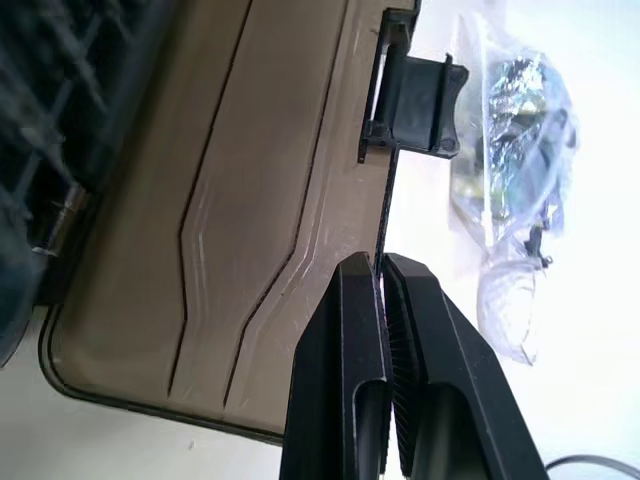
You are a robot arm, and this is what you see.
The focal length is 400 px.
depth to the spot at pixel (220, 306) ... 0.13 metres.
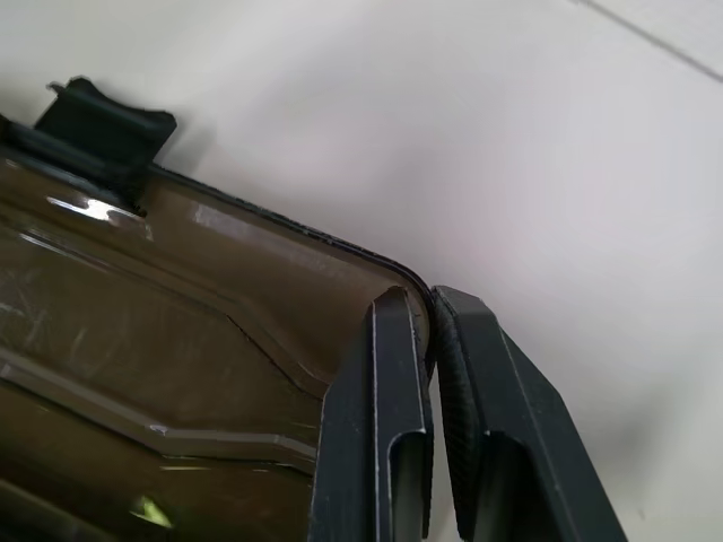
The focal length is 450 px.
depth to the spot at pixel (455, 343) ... 0.07 metres.
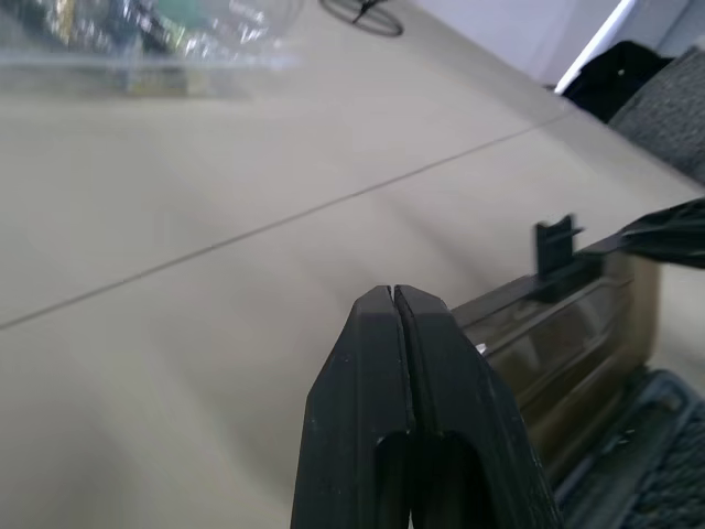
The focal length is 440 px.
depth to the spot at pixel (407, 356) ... 0.07 metres.
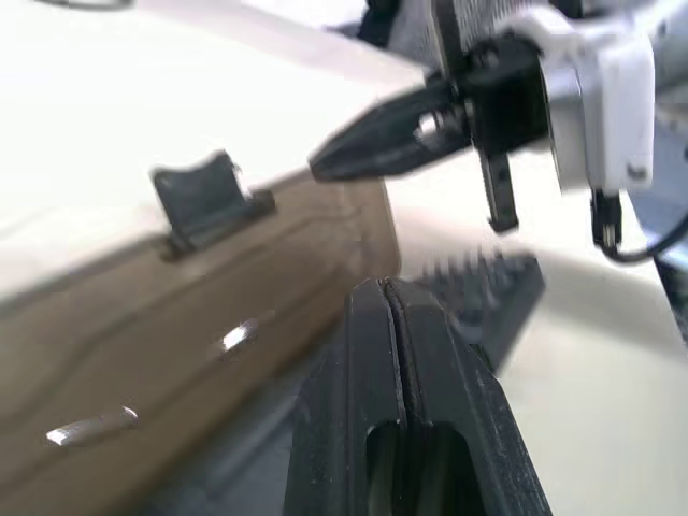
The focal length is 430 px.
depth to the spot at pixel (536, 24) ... 0.16 metres.
